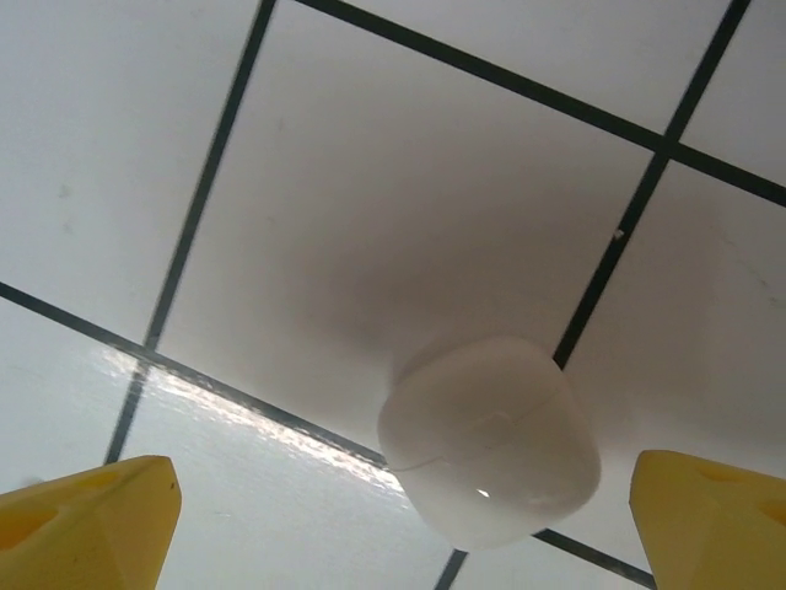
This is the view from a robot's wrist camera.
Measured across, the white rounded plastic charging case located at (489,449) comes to 4.7 cm.
